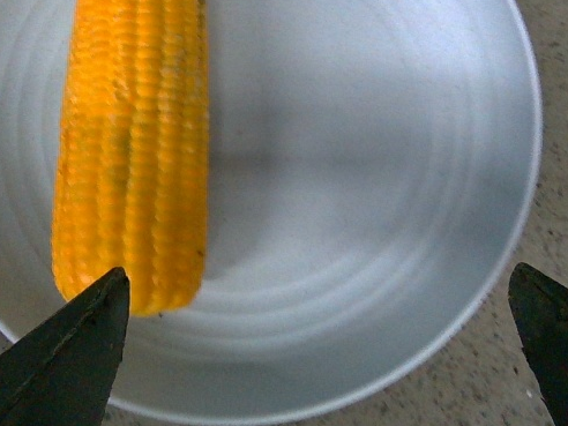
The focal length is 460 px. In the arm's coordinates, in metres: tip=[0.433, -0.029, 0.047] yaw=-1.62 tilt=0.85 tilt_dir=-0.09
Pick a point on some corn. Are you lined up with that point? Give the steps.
Corn: pixel (132, 172)
Where the gripper would land, going straight down: (290, 299)
Offset right in the picture ≈ -0.052 m
Offset up in the picture ≈ 0.033 m
Picture right, in the arm's axes = (cos(yaw), sin(yaw)) = (cos(-1.62), sin(-1.62)) = (-0.049, -0.999)
Picture up, in the arm's axes = (-sin(yaw), cos(yaw)) = (0.999, -0.049)
Move = offset right · picture right + offset up · picture up = -0.052 · (-0.049, -0.999) + 0.033 · (0.999, -0.049) = (0.036, 0.050) m
New position = tip + move = (0.433, -0.029) + (0.036, 0.050) = (0.469, 0.021) m
Distance to move = √(0.036² + 0.050²) = 0.062 m
Lined up (within 0.02 m)? 0.062 ≥ 0.02, so no
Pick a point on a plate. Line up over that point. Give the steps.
Plate: pixel (375, 117)
Where the gripper would land, going straight down: (290, 299)
Offset right in the picture ≈ 0.034 m
Offset up in the picture ≈ 0.072 m
Picture right, in the arm's axes = (cos(yaw), sin(yaw)) = (cos(-1.62), sin(-1.62)) = (-0.049, -0.999)
Picture up, in the arm's axes = (-sin(yaw), cos(yaw)) = (0.999, -0.049)
Move = offset right · picture right + offset up · picture up = 0.034 · (-0.049, -0.999) + 0.072 · (0.999, -0.049) = (0.070, -0.037) m
New position = tip + move = (0.433, -0.029) + (0.070, -0.037) = (0.503, -0.066) m
Distance to move = √(0.070² + (-0.037)²) = 0.079 m
Lined up to begin with (within 0.02 m)? 0.079 ≥ 0.02, so no
